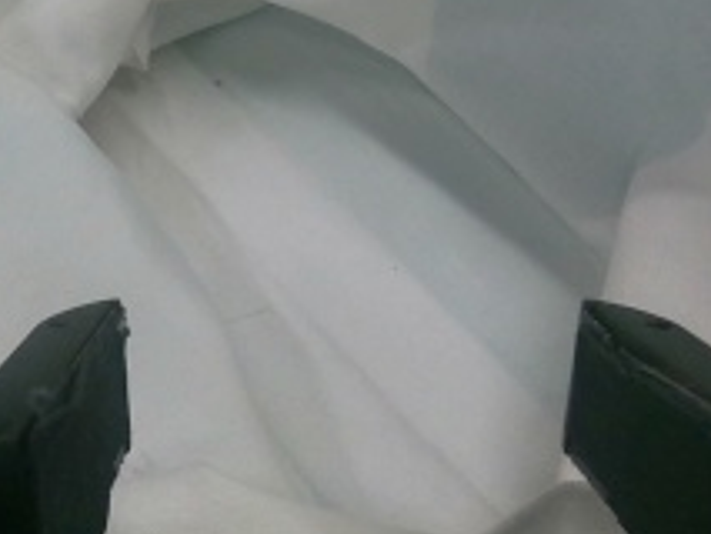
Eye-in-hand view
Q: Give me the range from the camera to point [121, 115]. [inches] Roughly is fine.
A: 11 inches or so.
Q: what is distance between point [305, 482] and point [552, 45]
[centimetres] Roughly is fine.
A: It comes to 15 centimetres.
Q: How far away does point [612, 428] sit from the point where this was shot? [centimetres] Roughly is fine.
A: The camera is 9 centimetres from point [612, 428].
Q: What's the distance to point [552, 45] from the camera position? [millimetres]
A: About 223 millimetres from the camera.
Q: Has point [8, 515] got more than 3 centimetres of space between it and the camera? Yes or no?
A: yes
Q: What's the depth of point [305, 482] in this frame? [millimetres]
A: 199 millimetres or so.
